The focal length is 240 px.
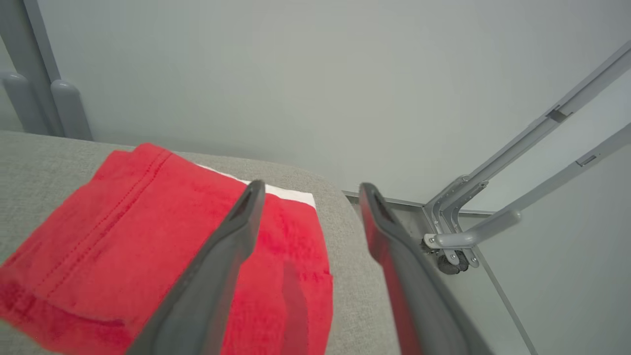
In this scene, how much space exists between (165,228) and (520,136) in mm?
807

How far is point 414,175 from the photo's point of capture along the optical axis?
2.241 ft

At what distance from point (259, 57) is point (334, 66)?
0.128 metres

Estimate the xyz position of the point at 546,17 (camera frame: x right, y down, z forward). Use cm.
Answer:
(41.1, -27.4, 39.5)

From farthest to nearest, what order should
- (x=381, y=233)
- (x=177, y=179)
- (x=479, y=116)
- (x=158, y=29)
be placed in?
(x=479, y=116), (x=158, y=29), (x=177, y=179), (x=381, y=233)

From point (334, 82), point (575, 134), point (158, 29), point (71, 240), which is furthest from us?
point (575, 134)

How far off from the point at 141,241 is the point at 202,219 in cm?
3.4

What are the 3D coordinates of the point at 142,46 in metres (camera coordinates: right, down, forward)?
(-0.253, -0.190, 0.351)

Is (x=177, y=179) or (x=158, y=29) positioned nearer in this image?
(x=177, y=179)

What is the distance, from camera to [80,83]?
37.5 centimetres

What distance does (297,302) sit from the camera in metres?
0.137

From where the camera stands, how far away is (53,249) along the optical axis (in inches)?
3.83

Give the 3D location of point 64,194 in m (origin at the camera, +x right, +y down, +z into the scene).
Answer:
(-0.175, 0.014, 0.164)

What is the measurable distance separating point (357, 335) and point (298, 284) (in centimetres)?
7.9

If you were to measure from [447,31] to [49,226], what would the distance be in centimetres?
52.3

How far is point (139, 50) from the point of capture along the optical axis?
0.353 metres

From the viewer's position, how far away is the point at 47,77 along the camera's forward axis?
0.359 meters

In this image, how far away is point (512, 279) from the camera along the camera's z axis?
2.295ft

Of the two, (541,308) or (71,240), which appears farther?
(541,308)

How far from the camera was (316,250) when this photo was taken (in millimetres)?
175

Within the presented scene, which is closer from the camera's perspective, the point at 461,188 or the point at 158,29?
the point at 158,29

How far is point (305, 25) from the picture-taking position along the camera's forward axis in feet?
1.190

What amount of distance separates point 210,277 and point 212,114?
1.461 ft
